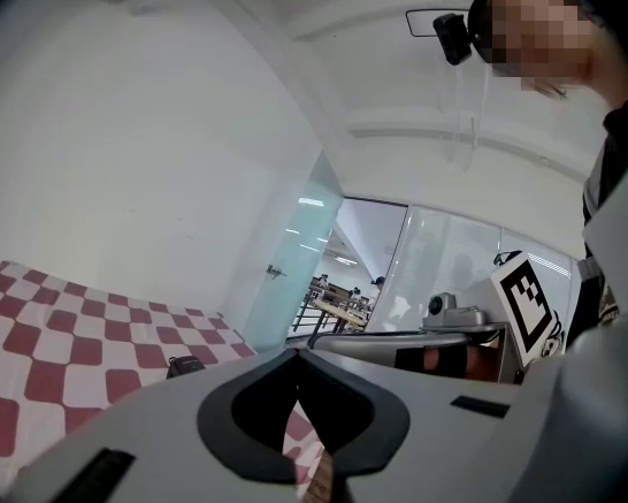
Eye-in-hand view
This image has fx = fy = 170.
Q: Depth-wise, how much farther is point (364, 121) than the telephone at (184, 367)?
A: 2.03 metres behind.
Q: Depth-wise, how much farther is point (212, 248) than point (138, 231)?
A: 0.43 metres behind.
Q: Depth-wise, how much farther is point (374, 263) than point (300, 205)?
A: 1.14 metres behind.
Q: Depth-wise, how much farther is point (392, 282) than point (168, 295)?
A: 0.93 metres behind.
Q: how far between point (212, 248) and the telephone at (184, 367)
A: About 1.06 metres apart.
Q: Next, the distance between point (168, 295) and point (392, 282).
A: I'd say 2.07 metres.
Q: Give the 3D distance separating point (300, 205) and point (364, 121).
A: About 1.81 metres, straight-line.
